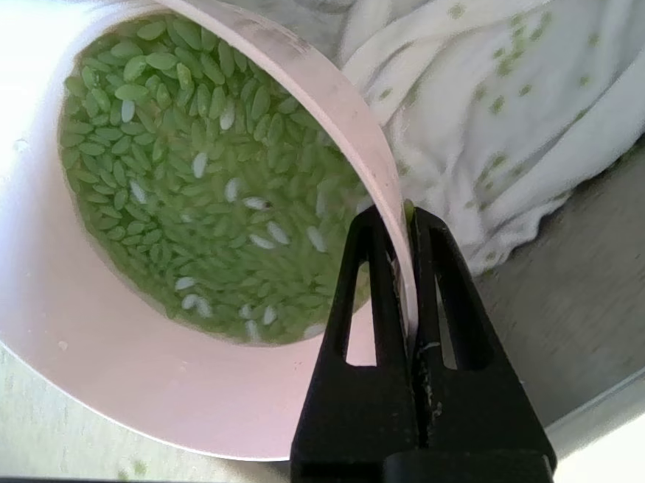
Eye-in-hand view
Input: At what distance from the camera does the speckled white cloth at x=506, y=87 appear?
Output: Looks like 36.9 cm.
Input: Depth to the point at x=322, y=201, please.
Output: It's about 16.4 cm away.
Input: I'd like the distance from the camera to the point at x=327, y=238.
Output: 16.6 cm, roughly.
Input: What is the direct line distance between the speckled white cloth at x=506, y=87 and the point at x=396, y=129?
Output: Best guess: 9.4 cm.
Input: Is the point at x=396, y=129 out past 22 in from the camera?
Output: Nope
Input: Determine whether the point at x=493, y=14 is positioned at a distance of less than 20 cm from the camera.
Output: Nope
